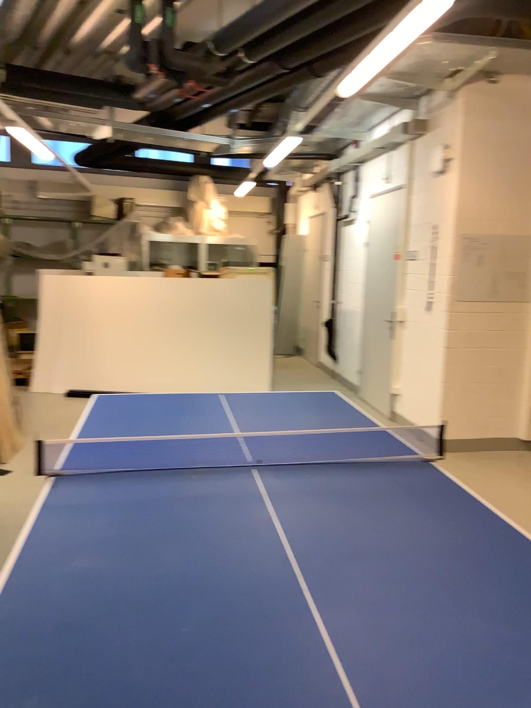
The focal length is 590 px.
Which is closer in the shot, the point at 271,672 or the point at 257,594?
the point at 271,672

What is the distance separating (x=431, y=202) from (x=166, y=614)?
424cm

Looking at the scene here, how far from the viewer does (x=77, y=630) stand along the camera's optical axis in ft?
4.19

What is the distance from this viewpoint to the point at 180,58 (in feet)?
13.5

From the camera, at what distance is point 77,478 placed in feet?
7.11

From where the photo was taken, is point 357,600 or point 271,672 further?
point 357,600

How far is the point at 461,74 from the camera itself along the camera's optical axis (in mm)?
4383

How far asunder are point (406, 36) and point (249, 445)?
227cm

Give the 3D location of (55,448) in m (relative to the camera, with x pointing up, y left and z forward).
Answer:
(-0.38, 0.78, 2.21)

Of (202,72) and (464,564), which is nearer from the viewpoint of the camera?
(464,564)

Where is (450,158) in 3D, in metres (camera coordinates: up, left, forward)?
(1.52, -1.50, 4.74)

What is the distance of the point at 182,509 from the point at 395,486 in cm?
78

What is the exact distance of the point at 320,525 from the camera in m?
1.82

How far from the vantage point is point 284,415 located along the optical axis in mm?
3064

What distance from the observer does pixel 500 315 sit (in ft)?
15.9

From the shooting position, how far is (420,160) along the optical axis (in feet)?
16.0

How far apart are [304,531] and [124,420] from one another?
1.35 meters

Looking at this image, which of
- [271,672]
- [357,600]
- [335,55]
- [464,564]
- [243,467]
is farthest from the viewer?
[335,55]

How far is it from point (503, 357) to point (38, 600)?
172 inches

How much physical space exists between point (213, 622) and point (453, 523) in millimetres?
897

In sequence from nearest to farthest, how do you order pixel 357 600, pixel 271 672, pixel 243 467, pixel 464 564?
pixel 271 672
pixel 357 600
pixel 464 564
pixel 243 467

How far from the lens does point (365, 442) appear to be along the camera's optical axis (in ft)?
8.01

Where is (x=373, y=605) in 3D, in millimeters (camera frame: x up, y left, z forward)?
(-617, -259, 1403)
